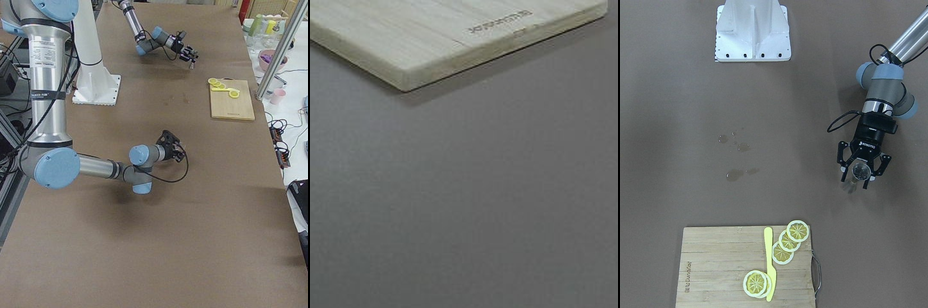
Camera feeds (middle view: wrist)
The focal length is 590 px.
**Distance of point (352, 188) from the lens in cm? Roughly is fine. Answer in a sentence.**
I'd estimate 33 cm.

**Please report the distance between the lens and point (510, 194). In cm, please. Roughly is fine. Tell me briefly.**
About 33 cm from the camera.

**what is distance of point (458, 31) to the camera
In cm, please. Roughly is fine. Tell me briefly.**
Estimated at 48 cm.

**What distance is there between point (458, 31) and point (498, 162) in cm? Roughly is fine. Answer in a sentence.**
It comes to 16 cm.

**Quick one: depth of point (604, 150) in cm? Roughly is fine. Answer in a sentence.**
That's 37 cm.

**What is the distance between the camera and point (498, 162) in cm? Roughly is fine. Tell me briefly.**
35 cm.

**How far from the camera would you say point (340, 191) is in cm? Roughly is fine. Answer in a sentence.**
I'd estimate 33 cm.

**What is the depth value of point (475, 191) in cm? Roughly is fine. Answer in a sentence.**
The camera is 33 cm from point (475, 191).

